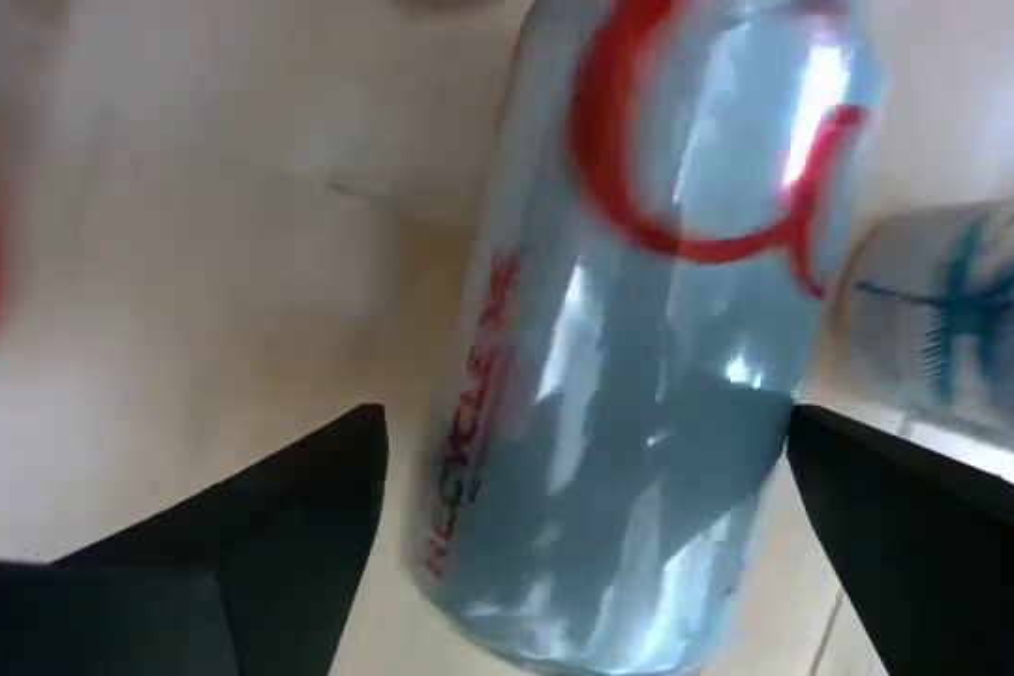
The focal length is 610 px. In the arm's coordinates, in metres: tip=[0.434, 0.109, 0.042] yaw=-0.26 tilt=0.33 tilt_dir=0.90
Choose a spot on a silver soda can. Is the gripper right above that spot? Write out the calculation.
Silver soda can: pixel (665, 218)
Spot straight below the gripper: (606, 437)
Error right in the image: about 0.003 m
Error up in the image: about 0.036 m
Image right, in the arm's axes = (cos(yaw), sin(yaw)) = (cos(-0.26), sin(-0.26)) = (0.966, -0.257)
Image up, in the arm's axes = (-sin(yaw), cos(yaw)) = (0.257, 0.966)
Move = error right * image right + error up * image up = 0.003 * (0.966, -0.257) + 0.036 * (0.257, 0.966) = (0.012, 0.034) m
Target = tip + move = (0.434, 0.109) + (0.012, 0.034) = (0.446, 0.143) m
Length of the move = sqrt(0.012^2 + 0.034^2) = 0.036 m
Lined up (within 0.02 m)? 0.036 >= 0.02, so no
